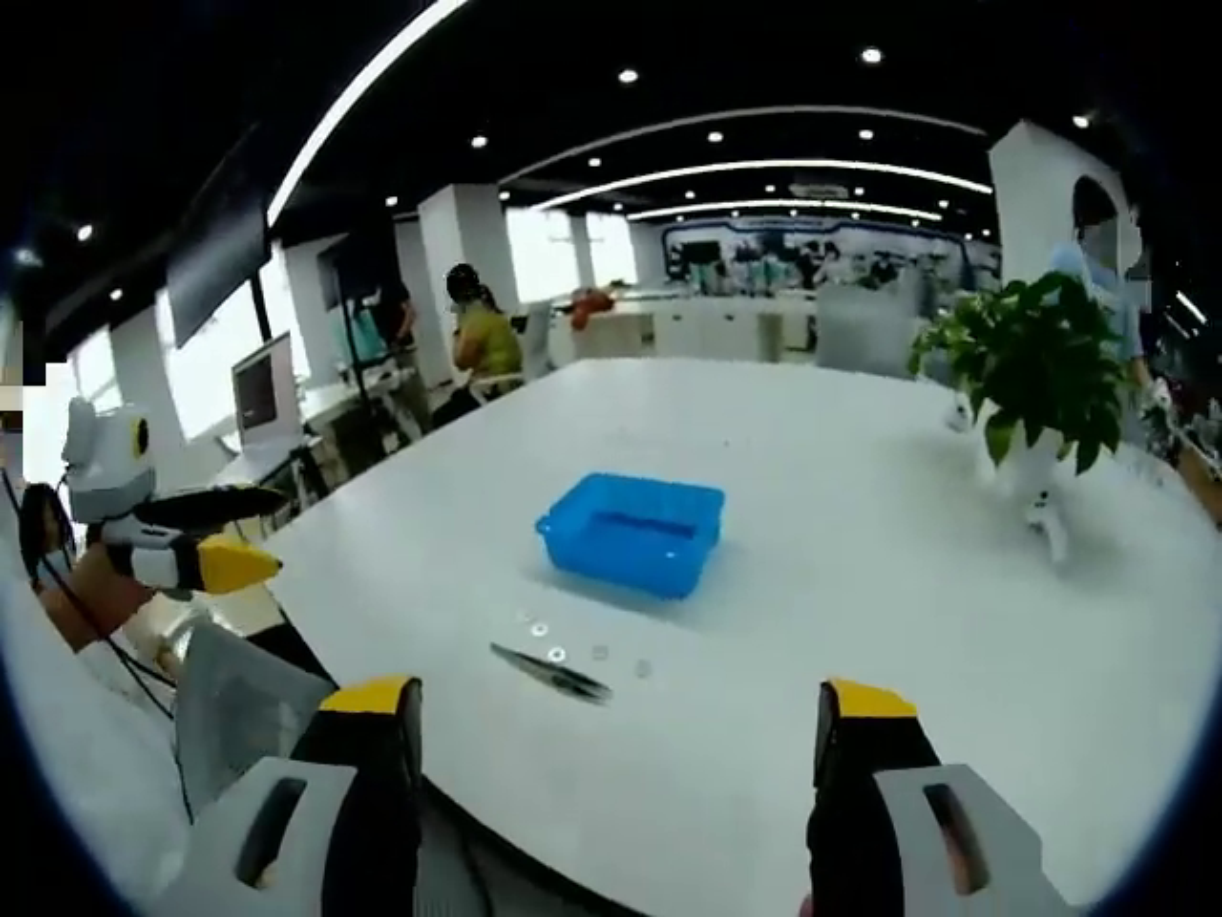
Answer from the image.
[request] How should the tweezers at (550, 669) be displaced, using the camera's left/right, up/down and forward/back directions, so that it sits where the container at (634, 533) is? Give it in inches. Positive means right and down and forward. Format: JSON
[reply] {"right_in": 2.8, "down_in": -3.9, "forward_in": 3.7}
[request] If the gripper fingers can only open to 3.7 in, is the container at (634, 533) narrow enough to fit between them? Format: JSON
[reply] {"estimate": false}
